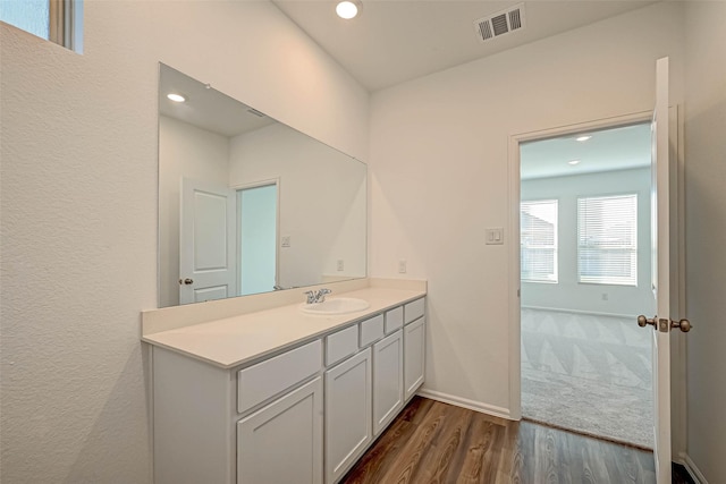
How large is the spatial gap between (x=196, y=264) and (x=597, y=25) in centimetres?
278

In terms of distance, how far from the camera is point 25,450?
0.98m

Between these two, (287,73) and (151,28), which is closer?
(151,28)

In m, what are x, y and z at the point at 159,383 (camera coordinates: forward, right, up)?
(1.23, -0.83, -0.58)

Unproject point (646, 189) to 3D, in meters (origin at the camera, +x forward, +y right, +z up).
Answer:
(5.02, 4.68, 0.86)

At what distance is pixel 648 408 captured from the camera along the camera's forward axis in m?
2.24

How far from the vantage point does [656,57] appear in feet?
5.82

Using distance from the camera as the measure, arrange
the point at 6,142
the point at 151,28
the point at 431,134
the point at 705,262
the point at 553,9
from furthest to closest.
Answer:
the point at 431,134 → the point at 553,9 → the point at 705,262 → the point at 151,28 → the point at 6,142

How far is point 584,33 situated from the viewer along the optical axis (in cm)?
197

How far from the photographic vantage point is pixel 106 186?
1.16 m

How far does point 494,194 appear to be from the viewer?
224 centimetres

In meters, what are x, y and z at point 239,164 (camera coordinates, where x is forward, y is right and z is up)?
(1.74, -0.70, 0.44)

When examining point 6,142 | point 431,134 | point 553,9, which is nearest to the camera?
point 6,142

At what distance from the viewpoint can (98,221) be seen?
1.14 meters

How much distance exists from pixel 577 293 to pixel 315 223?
5478mm

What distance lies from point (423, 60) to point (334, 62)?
69 cm

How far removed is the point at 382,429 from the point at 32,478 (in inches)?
60.9

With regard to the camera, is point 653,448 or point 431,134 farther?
point 431,134

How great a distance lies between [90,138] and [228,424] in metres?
1.14

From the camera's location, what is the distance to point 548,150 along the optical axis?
4.07 m

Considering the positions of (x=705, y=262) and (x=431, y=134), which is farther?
(x=431, y=134)

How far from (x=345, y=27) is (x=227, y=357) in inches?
82.5

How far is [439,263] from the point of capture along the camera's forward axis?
2459mm
